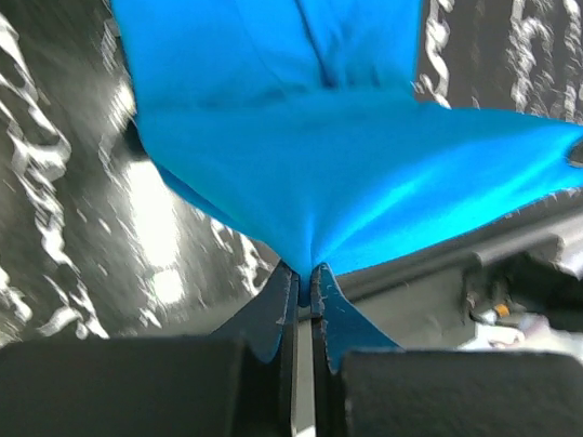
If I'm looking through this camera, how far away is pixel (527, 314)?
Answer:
50.1 cm
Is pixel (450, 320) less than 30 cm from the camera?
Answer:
no
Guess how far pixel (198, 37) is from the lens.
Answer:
26.9 cm
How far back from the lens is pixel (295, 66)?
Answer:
30.6 cm
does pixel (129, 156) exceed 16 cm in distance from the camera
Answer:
yes
